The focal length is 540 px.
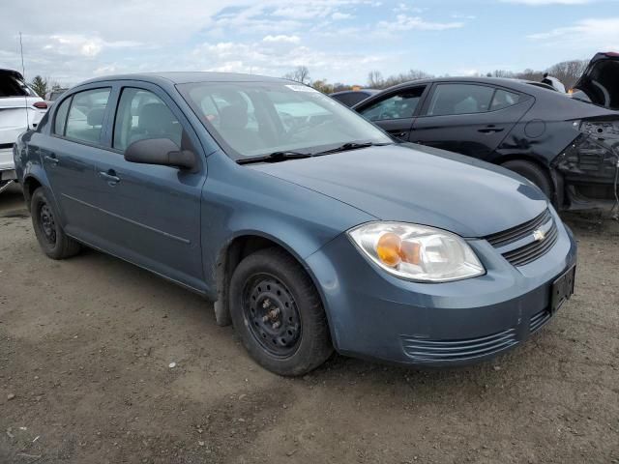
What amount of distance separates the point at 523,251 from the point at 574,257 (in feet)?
1.60

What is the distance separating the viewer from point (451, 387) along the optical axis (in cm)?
273

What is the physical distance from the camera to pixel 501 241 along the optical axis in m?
2.51

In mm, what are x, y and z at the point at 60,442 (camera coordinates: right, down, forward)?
(-1112, 940, 2395)

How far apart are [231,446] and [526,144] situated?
3.99 meters

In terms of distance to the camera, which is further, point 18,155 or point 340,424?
point 18,155

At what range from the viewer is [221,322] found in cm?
312

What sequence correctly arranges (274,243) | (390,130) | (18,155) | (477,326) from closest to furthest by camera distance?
1. (477,326)
2. (274,243)
3. (18,155)
4. (390,130)

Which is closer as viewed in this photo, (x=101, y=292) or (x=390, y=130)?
(x=101, y=292)

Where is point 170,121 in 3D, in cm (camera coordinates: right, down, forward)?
(-86, -68, 331)

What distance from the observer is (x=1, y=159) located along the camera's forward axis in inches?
260

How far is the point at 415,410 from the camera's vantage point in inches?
101

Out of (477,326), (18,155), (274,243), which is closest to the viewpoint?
(477,326)

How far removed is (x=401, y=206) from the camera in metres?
2.48

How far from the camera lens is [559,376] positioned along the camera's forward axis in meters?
2.77

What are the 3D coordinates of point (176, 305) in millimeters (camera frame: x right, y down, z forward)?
(-944, 525, 3805)

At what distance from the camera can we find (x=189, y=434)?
2.42 metres

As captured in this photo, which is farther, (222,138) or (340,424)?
(222,138)

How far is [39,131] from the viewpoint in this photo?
466cm

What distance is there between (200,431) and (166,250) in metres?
1.24

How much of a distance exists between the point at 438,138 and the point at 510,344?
11.4ft

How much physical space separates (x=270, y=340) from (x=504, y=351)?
119cm

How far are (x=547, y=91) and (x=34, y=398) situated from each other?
4898 millimetres
